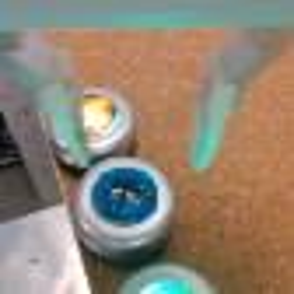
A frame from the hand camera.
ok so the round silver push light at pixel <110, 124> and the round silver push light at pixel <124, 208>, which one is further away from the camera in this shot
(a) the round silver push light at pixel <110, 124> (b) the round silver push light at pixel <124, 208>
a

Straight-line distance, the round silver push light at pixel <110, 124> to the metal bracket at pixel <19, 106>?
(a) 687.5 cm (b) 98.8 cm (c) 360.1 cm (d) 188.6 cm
b

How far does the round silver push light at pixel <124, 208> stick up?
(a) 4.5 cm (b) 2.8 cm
a

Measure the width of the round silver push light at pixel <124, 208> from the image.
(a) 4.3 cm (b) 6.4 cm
b

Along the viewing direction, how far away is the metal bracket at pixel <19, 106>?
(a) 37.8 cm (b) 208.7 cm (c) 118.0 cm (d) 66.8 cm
c

